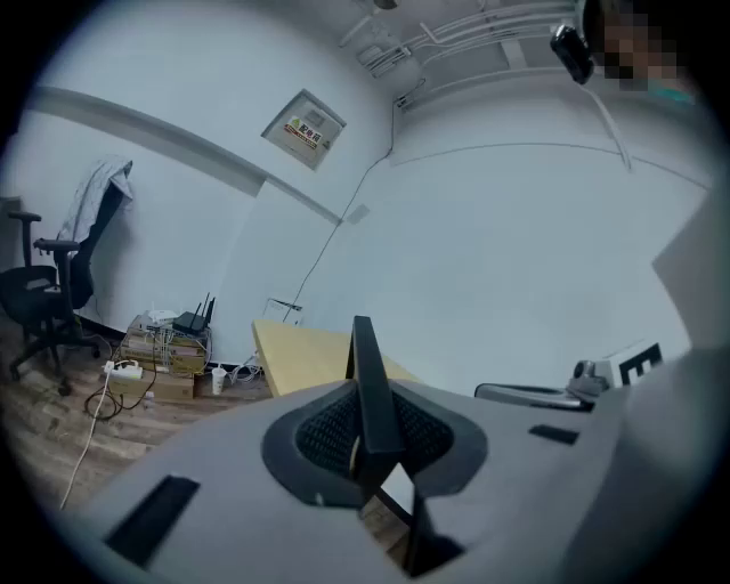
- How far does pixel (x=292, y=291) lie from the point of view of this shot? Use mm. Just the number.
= 1263
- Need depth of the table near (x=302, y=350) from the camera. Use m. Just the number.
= 0.548
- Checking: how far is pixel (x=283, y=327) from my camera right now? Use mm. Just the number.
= 649
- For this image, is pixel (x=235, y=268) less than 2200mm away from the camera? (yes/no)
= yes
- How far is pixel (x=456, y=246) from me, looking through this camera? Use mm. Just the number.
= 772
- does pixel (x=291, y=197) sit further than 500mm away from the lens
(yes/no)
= yes
